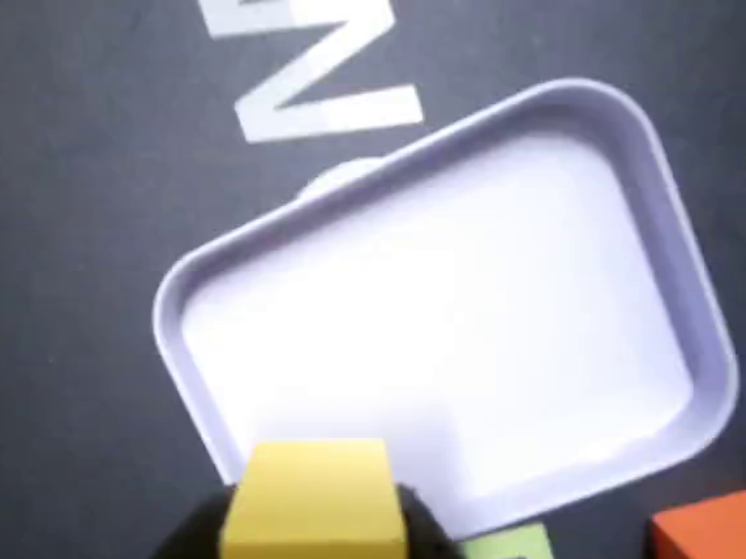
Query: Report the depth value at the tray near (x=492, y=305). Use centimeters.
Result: 10.6
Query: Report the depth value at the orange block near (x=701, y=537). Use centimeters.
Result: 10.2
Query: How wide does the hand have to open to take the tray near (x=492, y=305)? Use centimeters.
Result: 11.4
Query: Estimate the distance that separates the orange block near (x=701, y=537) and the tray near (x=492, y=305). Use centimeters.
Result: 7.1
